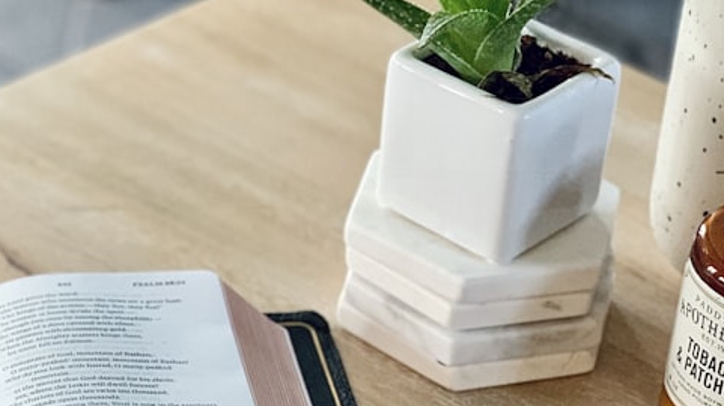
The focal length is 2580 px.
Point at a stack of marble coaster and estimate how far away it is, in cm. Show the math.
Location: (477, 295)
Edges: (345, 280), (604, 310)
Apparent size = sqrt((604 - 345)^2 + (310 - 280)^2) = 261 px
Actual size ≈ 10.5 cm
Distance from the camera = focal length * actual size / apparent size = 2580 * 10.5 / 261 = 103.8 cm
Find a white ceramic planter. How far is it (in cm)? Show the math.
Location: (495, 151)
Edges: (381, 166), (610, 136)
Apparent size = sqrt((610 - 381)^2 + (166 - 136)^2) = 231 px
Actual size ≈ 9.0 cm
Distance from the camera = focal length * actual size / apparent size = 2580 * 9.0 / 231 = 100.5 cm
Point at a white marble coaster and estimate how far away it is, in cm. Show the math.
Location: (474, 271)
Edges: (345, 241), (604, 262)
Apparent size = sqrt((604 - 345)^2 + (262 - 241)^2) = 260 px
Actual size ≈ 10.4 cm
Distance from the camera = focal length * actual size / apparent size = 2580 * 10.4 / 260 = 103.2 cm
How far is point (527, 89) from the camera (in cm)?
99.8
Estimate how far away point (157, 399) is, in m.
0.984
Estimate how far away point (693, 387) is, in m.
0.990
